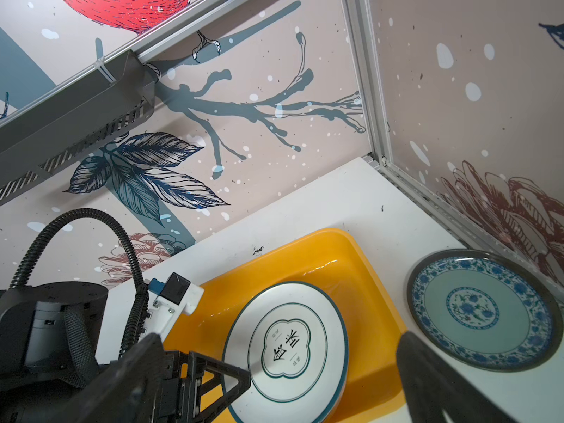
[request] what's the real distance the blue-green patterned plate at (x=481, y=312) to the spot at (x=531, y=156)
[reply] approximately 0.185 m
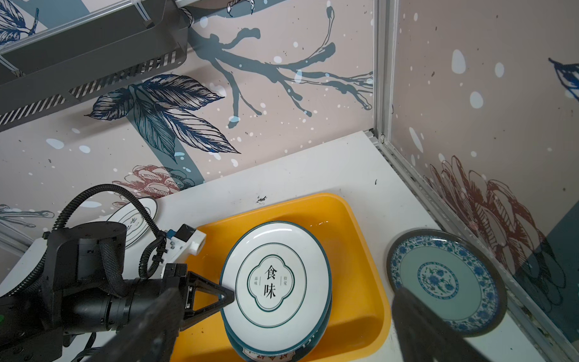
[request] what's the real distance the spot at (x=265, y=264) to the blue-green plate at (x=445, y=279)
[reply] approximately 0.290 m
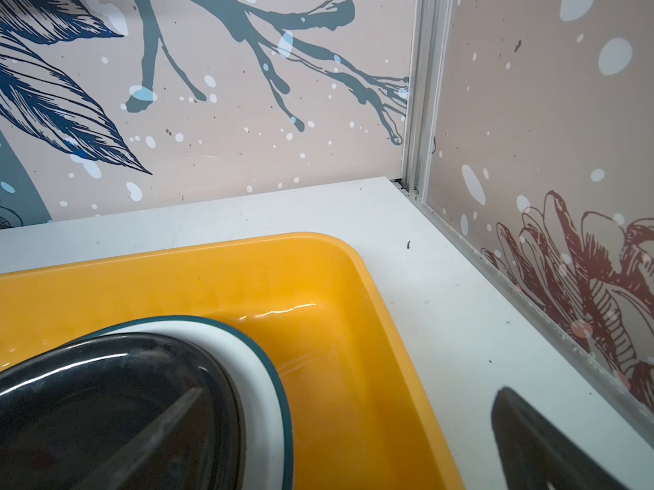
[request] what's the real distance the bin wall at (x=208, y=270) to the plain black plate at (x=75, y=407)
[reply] approximately 0.106 m
